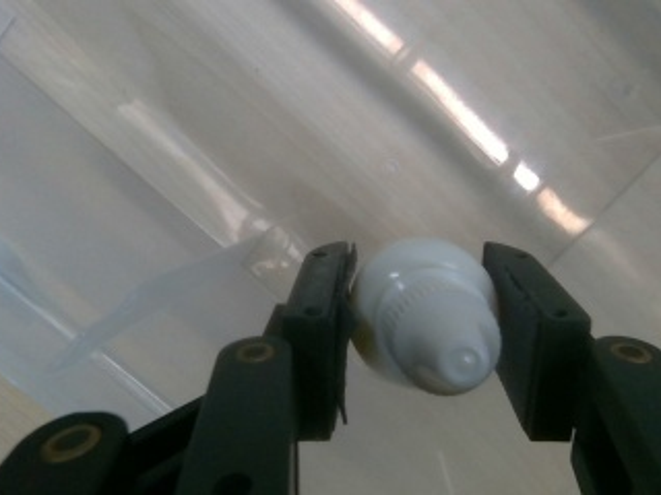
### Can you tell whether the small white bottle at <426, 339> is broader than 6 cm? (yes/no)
No.

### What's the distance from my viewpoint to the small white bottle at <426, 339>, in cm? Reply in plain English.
I'd say 7.3 cm.

